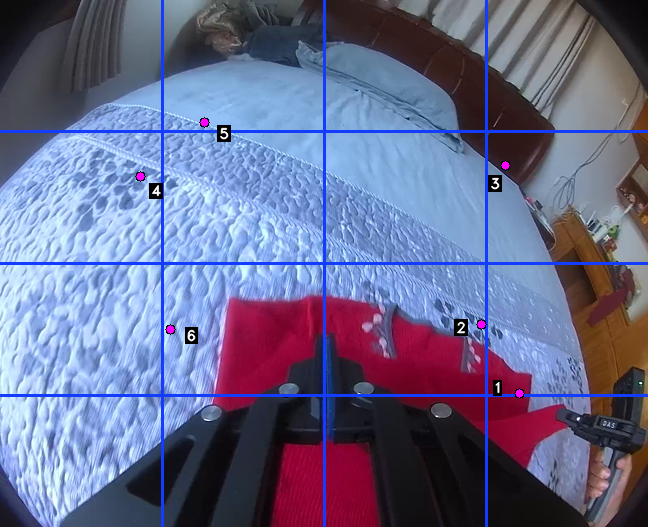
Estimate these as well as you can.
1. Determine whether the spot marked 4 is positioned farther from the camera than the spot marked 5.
no
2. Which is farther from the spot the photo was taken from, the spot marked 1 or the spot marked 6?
spot marked 1
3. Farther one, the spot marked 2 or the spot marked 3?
spot marked 3
